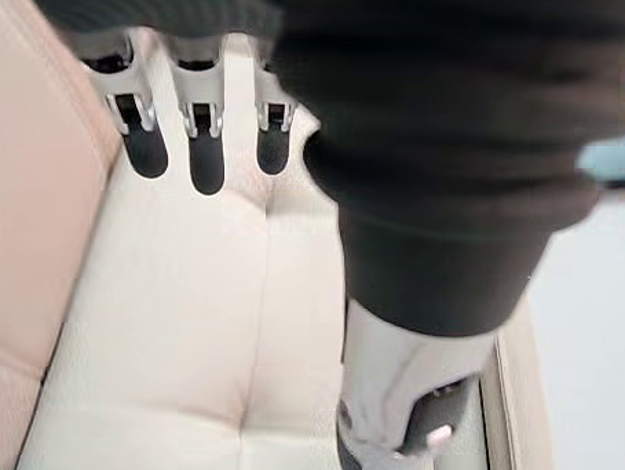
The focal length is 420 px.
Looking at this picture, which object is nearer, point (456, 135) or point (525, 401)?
point (456, 135)

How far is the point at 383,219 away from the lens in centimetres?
5.7

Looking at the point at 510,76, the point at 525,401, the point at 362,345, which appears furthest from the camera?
the point at 525,401

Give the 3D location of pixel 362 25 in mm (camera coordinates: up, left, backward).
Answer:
(24, -6, -51)

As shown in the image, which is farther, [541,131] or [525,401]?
[525,401]

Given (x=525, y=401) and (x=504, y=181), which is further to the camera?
(x=525, y=401)

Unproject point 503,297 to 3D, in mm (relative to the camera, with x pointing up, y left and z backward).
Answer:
(-9, -27, -62)

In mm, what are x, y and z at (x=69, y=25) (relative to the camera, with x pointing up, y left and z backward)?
(36, 43, -73)

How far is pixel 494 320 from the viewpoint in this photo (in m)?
0.064

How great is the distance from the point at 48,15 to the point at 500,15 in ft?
0.234

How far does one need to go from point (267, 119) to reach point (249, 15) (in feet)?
0.332

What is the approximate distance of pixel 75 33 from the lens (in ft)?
0.247

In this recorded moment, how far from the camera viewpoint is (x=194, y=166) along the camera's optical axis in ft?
0.595

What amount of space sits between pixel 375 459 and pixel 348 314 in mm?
39

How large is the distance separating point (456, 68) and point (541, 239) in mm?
26

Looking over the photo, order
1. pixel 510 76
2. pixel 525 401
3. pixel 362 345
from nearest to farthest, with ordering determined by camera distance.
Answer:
pixel 510 76 → pixel 362 345 → pixel 525 401

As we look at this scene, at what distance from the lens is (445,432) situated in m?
0.081

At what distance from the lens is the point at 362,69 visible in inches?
2.06

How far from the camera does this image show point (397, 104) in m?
0.052

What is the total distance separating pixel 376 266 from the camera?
61 millimetres

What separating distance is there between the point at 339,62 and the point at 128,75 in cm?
11.2

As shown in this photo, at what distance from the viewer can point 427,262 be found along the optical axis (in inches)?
2.27

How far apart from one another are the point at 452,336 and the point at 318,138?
0.036 metres
